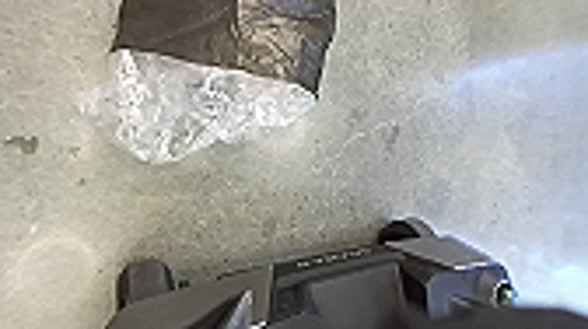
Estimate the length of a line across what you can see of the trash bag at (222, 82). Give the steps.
Physical size ≈ 28.7 cm
Edge pixels: (110, 82), (316, 82)
Apparent size = 316 - 110 = 206 px
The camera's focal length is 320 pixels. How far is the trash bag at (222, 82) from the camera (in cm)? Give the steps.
Depth = focal length * physical size / apparent size = 320 * 28.7 / 206 = 44.6 cm
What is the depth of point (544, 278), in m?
1.280
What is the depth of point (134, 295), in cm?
43.6
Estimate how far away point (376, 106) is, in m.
0.799
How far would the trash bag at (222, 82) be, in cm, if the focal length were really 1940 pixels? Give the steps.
Depth = focal length * physical size / apparent size = 1940 * 28.7 / 206 = 270.3 cm
